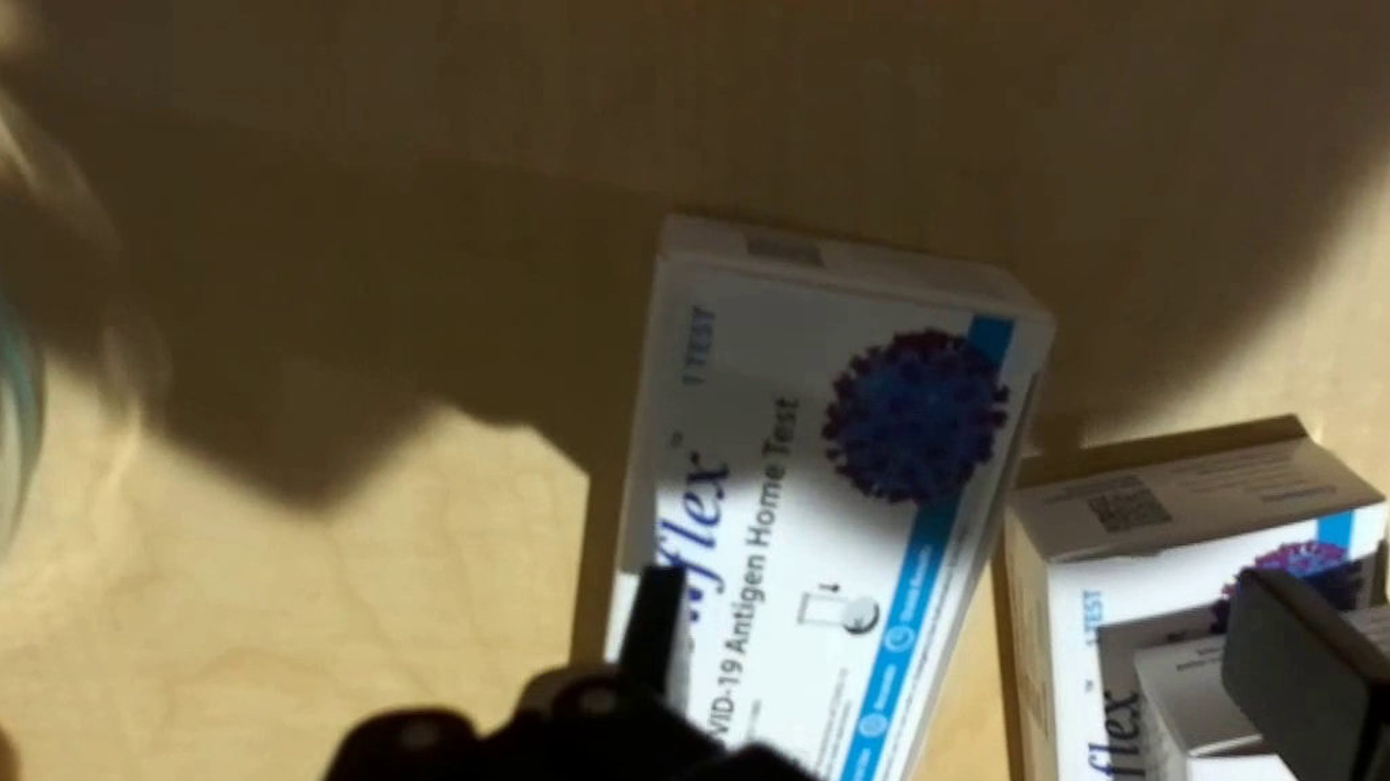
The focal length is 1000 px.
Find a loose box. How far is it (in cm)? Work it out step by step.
Pixel: (816, 531)
Edge pixels: (631, 445), (983, 558)
Size in the image = sqrt((983 - 631)^2 + (558 - 445)^2) = 370 px
Physical size: about 6.7 cm
Depth = focal length * physical size / size in the image = 1000 * 6.7 / 370 = 18.1 cm
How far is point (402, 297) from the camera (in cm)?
18.3
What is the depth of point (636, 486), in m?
0.172
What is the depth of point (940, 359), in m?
0.163
